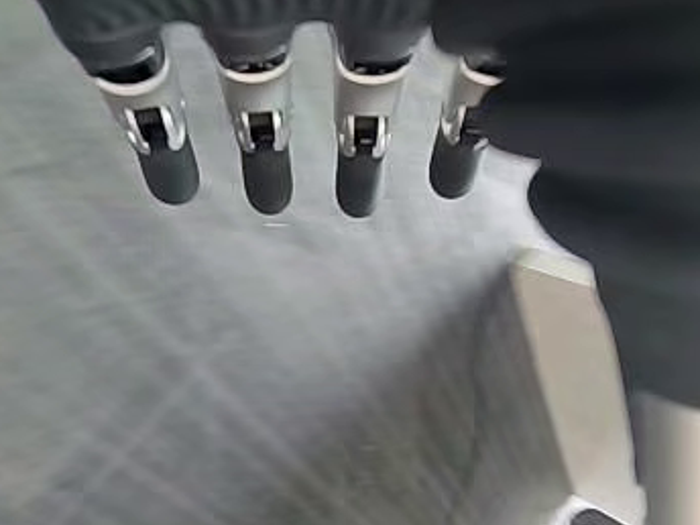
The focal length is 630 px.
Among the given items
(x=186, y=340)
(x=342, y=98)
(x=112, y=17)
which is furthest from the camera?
(x=186, y=340)

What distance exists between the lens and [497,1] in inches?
2.49

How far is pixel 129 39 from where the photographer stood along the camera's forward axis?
0.096 metres

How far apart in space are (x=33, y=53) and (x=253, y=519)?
28.57 inches

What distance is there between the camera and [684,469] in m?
0.074

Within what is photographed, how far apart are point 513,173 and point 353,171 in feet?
3.322

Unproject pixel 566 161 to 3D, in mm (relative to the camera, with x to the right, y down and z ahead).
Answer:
(22, -10, 68)

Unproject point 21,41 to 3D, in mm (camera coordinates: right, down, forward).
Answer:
(-306, -200, 631)

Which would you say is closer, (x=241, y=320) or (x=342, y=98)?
(x=342, y=98)

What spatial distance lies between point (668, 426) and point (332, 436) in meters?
1.029

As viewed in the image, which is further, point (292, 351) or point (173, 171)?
point (292, 351)

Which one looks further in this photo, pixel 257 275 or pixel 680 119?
pixel 257 275

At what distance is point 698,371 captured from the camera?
6.9cm

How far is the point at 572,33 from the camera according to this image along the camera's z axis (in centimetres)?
6.1

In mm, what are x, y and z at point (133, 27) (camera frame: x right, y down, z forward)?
(-29, -31, 91)

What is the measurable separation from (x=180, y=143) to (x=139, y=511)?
817 mm

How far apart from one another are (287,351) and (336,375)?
123mm

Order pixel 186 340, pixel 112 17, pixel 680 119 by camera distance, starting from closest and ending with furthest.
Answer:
pixel 680 119, pixel 112 17, pixel 186 340

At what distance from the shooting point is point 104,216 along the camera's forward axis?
0.708 meters

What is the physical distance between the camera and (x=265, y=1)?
0.083 m

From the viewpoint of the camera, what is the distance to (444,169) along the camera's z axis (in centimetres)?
17.8

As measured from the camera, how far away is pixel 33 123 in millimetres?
650
